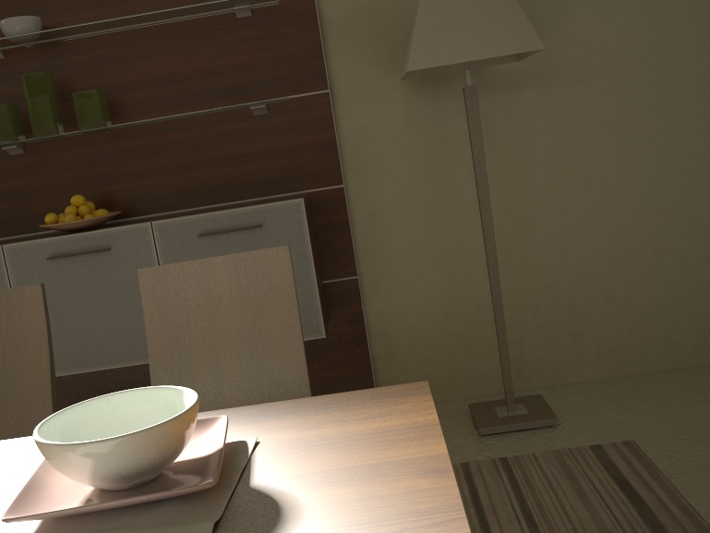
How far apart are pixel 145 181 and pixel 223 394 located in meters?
1.94

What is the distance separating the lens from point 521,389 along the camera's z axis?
3.72m

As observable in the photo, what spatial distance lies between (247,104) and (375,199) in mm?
715

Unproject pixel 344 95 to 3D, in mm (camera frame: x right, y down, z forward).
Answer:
(-44, -734, 3520)

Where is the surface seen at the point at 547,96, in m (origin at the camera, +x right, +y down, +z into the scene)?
(0.82, -0.72, 3.52)

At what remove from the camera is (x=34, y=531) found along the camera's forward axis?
3.47 ft

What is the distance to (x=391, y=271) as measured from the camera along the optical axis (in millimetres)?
3637

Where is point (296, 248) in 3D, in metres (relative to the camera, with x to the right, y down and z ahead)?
(-0.23, -0.07, 3.24)

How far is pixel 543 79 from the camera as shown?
3.51m

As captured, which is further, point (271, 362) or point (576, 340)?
point (576, 340)

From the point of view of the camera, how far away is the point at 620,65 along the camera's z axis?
3.50 m

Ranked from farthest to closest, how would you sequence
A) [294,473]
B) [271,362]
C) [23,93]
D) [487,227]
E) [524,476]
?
[23,93] > [487,227] > [524,476] > [271,362] > [294,473]

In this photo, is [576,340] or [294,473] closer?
[294,473]

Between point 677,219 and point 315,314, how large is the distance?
1634 millimetres

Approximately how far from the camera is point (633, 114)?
139 inches

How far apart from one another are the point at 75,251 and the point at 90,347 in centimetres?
40

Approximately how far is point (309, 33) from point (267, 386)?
2.04 metres

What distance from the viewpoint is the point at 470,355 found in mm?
3695

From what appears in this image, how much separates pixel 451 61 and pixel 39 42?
5.75 ft

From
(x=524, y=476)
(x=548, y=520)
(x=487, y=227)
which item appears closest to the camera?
(x=548, y=520)

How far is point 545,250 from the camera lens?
3.62 meters

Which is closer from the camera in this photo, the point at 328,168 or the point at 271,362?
the point at 271,362

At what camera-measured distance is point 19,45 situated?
3.40m
